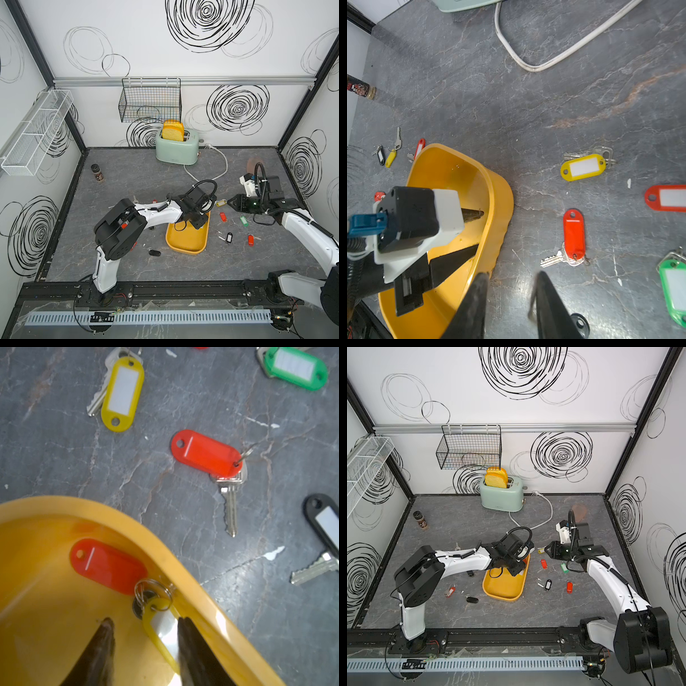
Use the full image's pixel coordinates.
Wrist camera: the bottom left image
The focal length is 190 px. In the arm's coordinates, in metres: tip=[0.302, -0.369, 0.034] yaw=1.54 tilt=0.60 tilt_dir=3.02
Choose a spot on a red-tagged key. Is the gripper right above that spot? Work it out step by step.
Red-tagged key: at (108, 565)
Going straight down, the gripper lands at: (143, 611)
Gap right in the picture ≈ -0.022 m
Gap up in the picture ≈ 0.025 m
Picture right, in the arm's axes = (cos(yaw), sin(yaw)) = (cos(1.54), sin(1.54)) = (0.031, 1.000)
Picture up, in the arm's axes = (-sin(yaw), cos(yaw)) = (-1.000, 0.031)
Move = gap right · picture right + gap up · picture up = -0.022 · (0.031, 1.000) + 0.025 · (-1.000, 0.031) = (-0.026, -0.021) m
New position = tip + move = (0.302, -0.369) + (-0.026, -0.021) = (0.276, -0.390) m
Length of the move = √((-0.026)² + (-0.021)²) = 0.033 m
Lined up (within 0.02 m)? 0.033 ≥ 0.02, so no
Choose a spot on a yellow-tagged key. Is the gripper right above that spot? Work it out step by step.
Yellow-tagged key: at (163, 628)
Going straight down, the gripper lands at: (143, 611)
Gap right in the picture ≈ 0.011 m
Gap up in the picture ≈ -0.010 m
Picture right, in the arm's axes = (cos(yaw), sin(yaw)) = (cos(1.54), sin(1.54)) = (0.031, 1.000)
Picture up, in the arm's axes = (-sin(yaw), cos(yaw)) = (-1.000, 0.031)
Move = gap right · picture right + gap up · picture up = 0.011 · (0.031, 1.000) + (-0.010) · (-1.000, 0.031) = (0.010, 0.011) m
New position = tip + move = (0.302, -0.369) + (0.010, 0.011) = (0.312, -0.358) m
Length of the move = √(0.010² + 0.011²) = 0.015 m
Lined up (within 0.02 m)? 0.015 < 0.02, so yes
